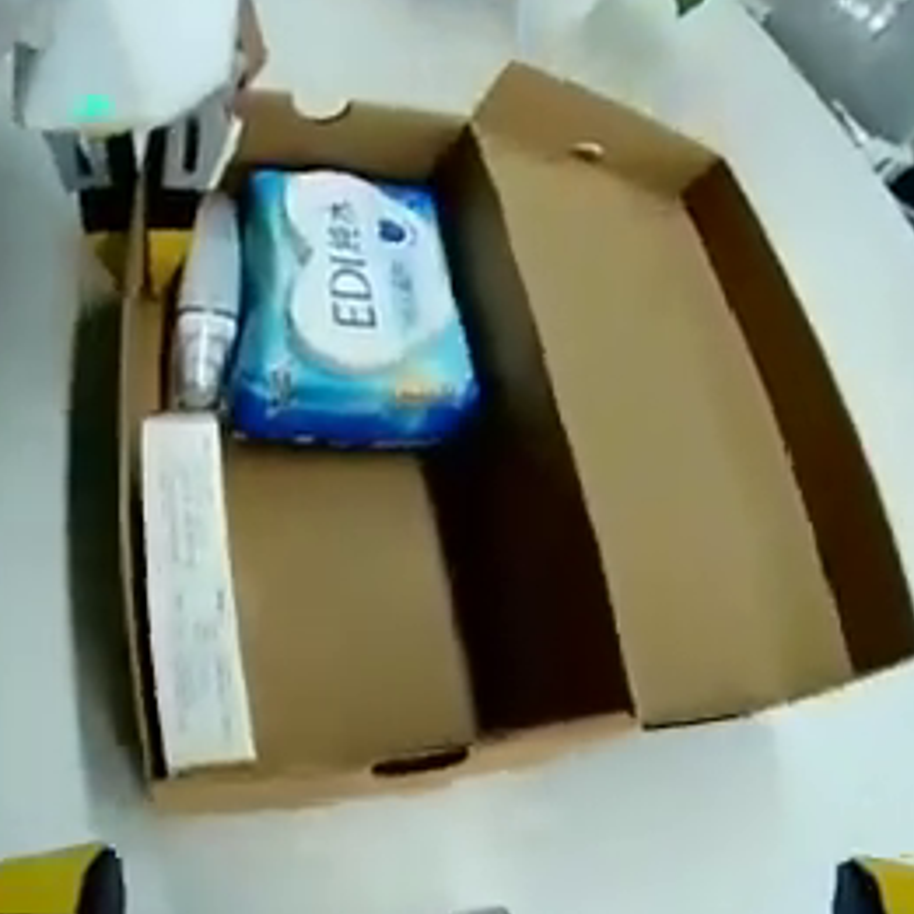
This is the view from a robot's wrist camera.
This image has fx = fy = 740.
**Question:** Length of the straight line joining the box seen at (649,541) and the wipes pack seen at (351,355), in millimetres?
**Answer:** 133

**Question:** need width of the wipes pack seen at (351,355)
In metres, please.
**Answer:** 0.091

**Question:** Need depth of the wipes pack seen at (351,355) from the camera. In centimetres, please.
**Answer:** 28.0

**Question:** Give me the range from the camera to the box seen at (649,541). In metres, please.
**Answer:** 0.267

